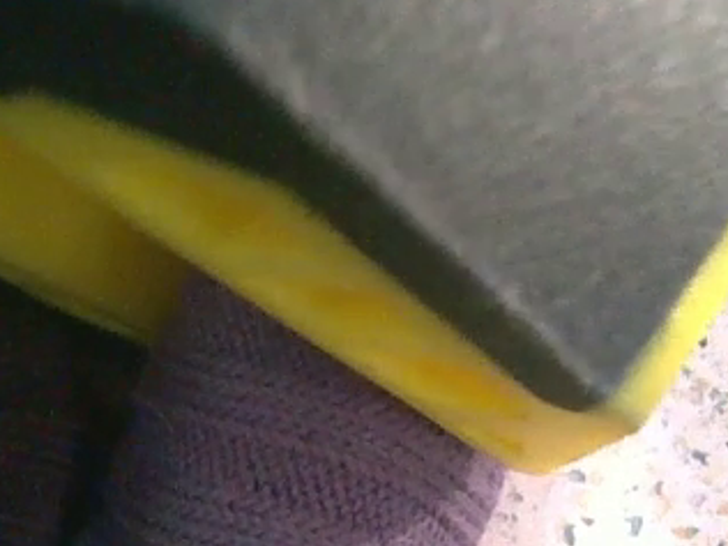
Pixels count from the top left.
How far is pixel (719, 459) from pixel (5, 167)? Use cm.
10.3 cm
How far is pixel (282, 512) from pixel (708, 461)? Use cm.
7.7 cm
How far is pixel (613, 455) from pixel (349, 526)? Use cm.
6.2 cm
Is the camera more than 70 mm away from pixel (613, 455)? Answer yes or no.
yes
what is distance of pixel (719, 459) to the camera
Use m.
0.130 m
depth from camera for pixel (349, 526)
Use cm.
7.8 cm
